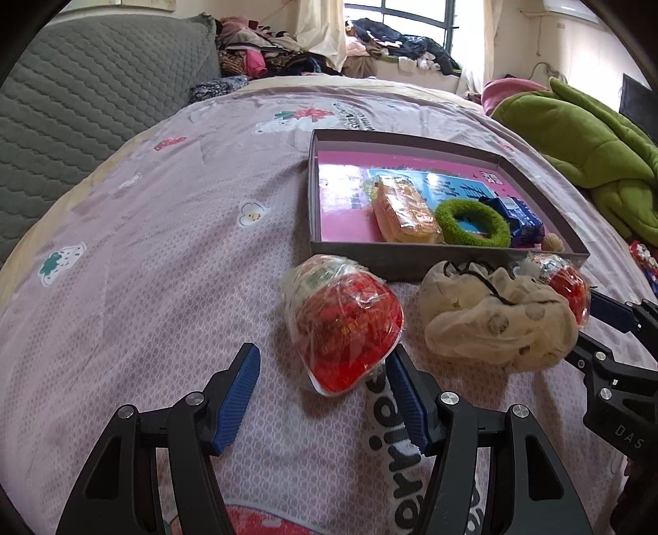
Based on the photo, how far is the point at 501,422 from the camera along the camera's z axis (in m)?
0.061

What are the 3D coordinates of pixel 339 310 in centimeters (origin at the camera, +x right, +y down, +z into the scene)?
(0.5, 1.1, 10.0)

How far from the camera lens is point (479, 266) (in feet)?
0.478

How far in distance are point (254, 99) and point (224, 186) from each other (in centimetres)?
48.0

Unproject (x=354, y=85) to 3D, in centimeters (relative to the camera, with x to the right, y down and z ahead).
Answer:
(12.8, -86.4, 86.7)

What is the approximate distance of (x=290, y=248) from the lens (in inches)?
7.22

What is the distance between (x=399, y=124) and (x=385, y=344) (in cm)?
46.7

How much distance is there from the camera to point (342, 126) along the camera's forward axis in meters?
0.370

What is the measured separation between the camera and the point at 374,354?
0.317ft

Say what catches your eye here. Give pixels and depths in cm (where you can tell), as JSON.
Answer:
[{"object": "grey shallow box", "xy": [430, 261]}, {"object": "lilac strawberry-print sheet", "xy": [165, 247], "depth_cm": 17.5}, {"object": "beige mesh pouch", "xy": [494, 321]}, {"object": "grey quilted headboard", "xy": [82, 103]}, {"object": "cracker pack", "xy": [405, 214], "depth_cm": 17.3}]

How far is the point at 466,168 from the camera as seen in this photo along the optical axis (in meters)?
0.298

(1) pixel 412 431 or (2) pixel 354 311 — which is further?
(2) pixel 354 311

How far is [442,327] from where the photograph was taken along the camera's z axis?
0.325 feet

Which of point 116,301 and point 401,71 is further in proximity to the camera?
point 401,71

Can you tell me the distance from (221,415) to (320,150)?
1.030 feet

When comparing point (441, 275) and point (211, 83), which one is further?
point (211, 83)

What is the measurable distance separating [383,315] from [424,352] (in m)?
0.052

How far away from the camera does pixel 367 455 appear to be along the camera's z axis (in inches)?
3.88
